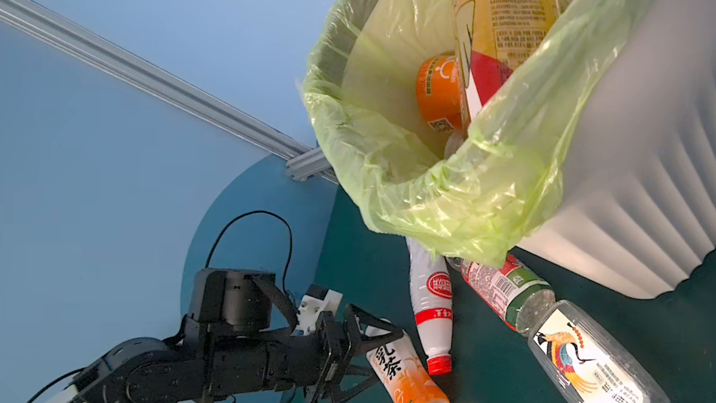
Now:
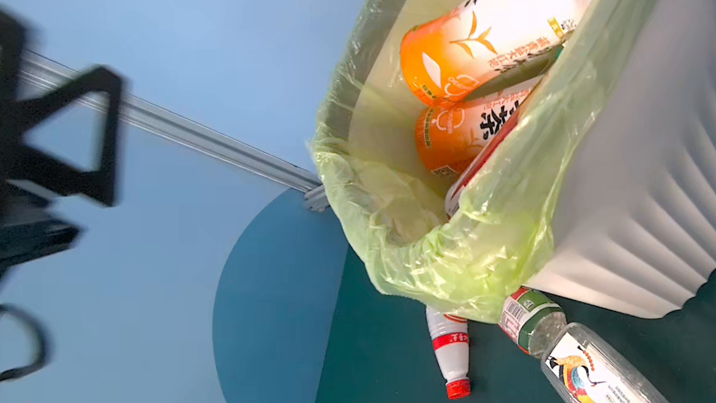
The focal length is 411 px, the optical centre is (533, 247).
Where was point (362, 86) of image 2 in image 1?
[359, 32]
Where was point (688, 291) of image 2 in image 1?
[683, 272]
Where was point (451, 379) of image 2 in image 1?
[433, 355]
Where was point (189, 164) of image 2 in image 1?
[163, 120]
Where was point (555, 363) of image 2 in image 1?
[543, 339]
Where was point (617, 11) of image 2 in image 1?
out of view
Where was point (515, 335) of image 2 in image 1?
[502, 311]
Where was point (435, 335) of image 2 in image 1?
[417, 310]
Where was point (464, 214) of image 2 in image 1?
[473, 144]
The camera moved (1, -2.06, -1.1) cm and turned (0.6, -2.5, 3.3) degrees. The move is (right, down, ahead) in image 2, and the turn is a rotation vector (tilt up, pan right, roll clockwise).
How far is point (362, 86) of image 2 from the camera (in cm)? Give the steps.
Match in image 1: (359, 32)
Lens distortion: small, but non-square pixels can throw off triangulation
Depth by eye ≈ 33.3 cm
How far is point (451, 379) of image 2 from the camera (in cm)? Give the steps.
Match in image 1: (433, 355)
Lens distortion: small, but non-square pixels can throw off triangulation
Depth by eye ≈ 53.8 cm
